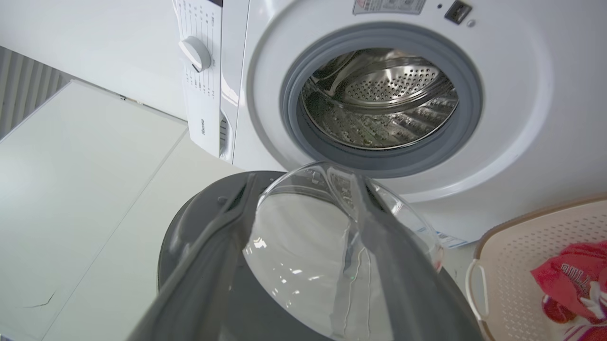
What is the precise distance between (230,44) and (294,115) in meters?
0.167

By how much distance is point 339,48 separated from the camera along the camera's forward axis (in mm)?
338

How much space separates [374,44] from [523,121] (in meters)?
0.262

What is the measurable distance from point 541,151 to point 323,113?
50.3cm

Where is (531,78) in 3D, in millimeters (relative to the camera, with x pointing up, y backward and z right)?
(119, -298, 308)

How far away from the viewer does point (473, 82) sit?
0.326 m

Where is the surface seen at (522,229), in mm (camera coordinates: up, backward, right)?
(-125, -453, 447)

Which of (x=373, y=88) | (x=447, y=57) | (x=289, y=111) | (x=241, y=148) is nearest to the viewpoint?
(x=447, y=57)

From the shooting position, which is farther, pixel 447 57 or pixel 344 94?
pixel 344 94

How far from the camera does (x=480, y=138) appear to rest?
396 millimetres

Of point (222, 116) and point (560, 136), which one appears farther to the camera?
point (222, 116)

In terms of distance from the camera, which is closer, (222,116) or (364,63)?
(222,116)

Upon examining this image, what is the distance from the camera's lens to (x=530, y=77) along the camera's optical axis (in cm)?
29.8

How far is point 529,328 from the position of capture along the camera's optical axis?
1.378 ft

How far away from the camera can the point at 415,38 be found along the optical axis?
0.303m

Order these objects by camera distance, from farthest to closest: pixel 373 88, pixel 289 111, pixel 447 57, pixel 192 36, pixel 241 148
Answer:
1. pixel 373 88
2. pixel 241 148
3. pixel 289 111
4. pixel 192 36
5. pixel 447 57

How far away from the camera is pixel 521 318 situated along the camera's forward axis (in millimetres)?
431

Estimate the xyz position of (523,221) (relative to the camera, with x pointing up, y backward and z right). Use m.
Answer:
(-0.106, -0.439, 0.433)

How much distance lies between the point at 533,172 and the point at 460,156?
125mm

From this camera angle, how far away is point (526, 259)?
0.474m

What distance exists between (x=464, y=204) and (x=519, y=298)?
21.0 cm

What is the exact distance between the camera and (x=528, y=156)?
379mm

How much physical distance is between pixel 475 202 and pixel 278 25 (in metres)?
0.538
